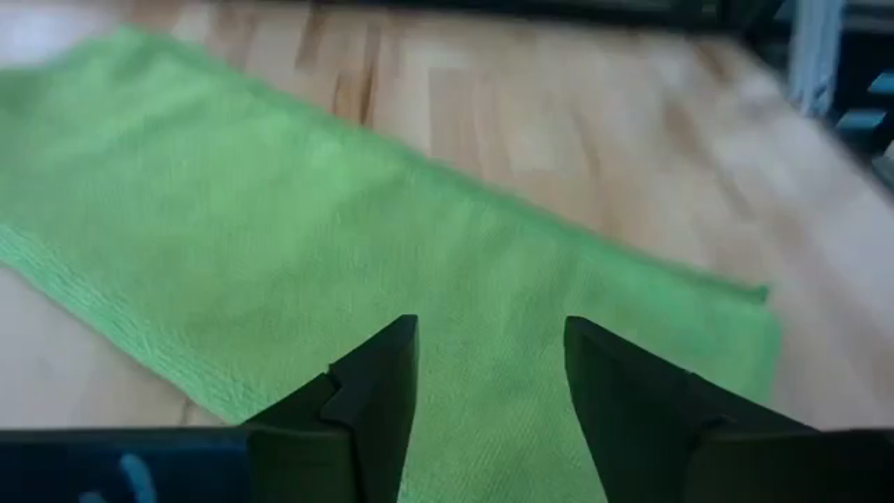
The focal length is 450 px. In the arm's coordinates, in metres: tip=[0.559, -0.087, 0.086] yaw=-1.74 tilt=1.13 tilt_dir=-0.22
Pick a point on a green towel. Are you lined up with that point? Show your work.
Green towel: at (238, 231)
Spot straight below the gripper: (459, 437)
Gap right in the picture ≈ -0.100 m
Gap up in the picture ≈ 0.085 m
Picture right, in the arm's axes = (cos(yaw), sin(yaw)) = (cos(-1.74), sin(-1.74)) = (-0.168, -0.986)
Picture up, in the arm's axes = (-sin(yaw), cos(yaw)) = (0.986, -0.168)
Move = gap right × picture right + gap up × picture up = -0.100 × (-0.168, -0.986) + 0.085 × (0.986, -0.168) = (0.101, 0.084) m
Target = tip + move = (0.559, -0.087) + (0.101, 0.084) = (0.660, -0.003) m
Distance to move = √(0.101² + 0.084²) = 0.131 m
Lined up (within 0.02 m)? 0.131 ≥ 0.02, so no
